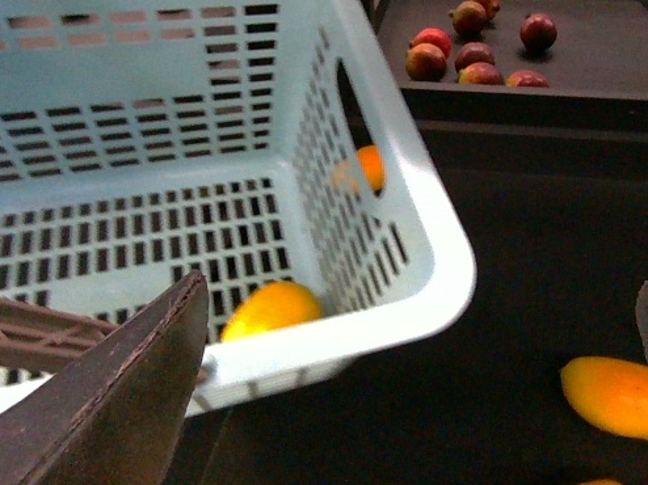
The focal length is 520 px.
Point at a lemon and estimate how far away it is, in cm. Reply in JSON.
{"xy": [281, 304], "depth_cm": 36.2}
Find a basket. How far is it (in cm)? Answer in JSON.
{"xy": [156, 134], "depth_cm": 42.9}
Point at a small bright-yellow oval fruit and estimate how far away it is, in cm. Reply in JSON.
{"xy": [605, 405], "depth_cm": 45.6}
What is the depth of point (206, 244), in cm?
43.5
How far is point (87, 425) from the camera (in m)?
0.064
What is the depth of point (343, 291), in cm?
37.9
